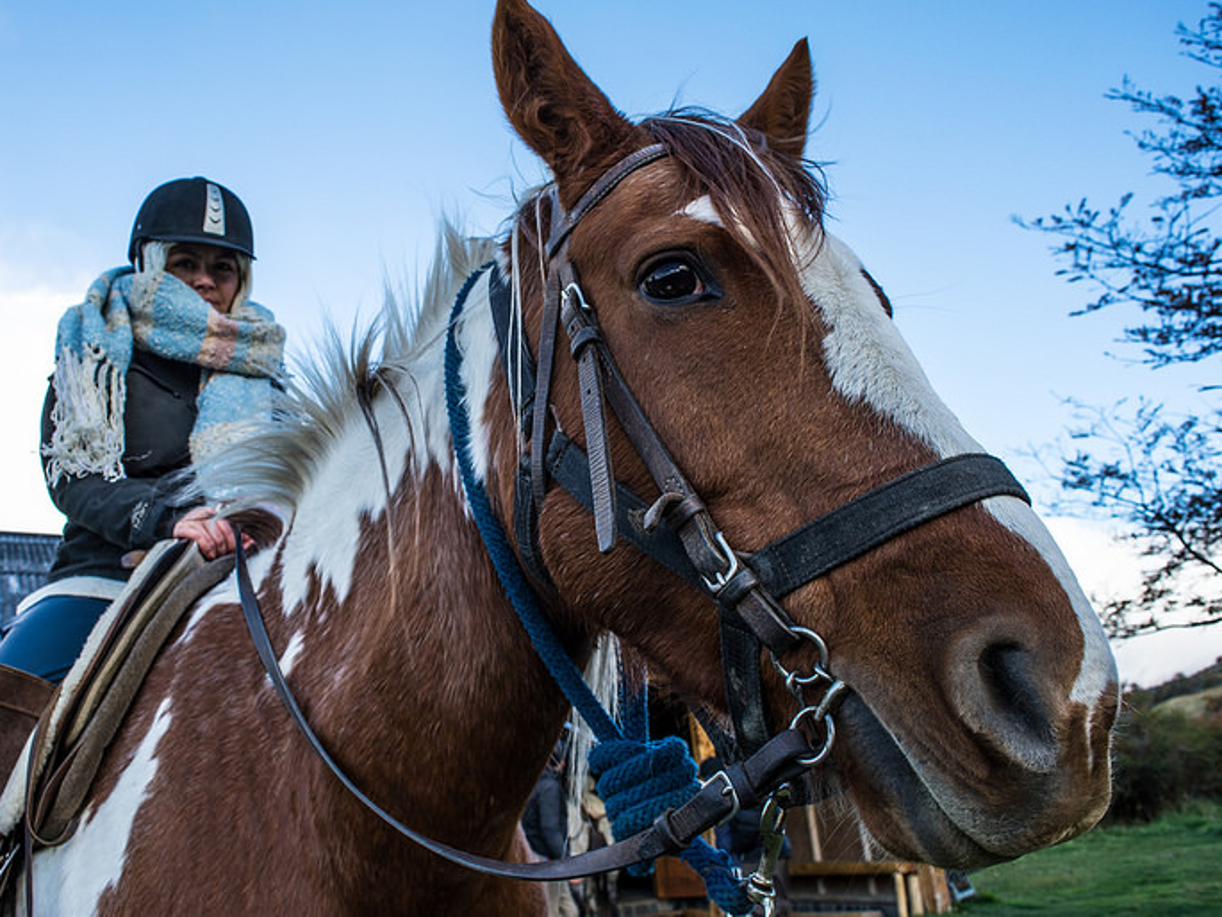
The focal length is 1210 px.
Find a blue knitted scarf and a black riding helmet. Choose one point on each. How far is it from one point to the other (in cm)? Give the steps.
Blue knitted scarf: pixel (165, 336), depth ≈ 225.4 cm
Black riding helmet: pixel (191, 218), depth ≈ 244.5 cm
Gap in the image plane ≈ 25.5 cm
Depth gap = 244.5 - 225.4 = 19.1 cm
Total distance = sqrt(gap in the image plane^2 + depth gap^2) = sqrt(25.5^2 + 19.1^2) = 31.9 cm
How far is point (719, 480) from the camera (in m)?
1.34
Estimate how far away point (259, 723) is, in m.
1.65
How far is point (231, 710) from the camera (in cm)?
168.2
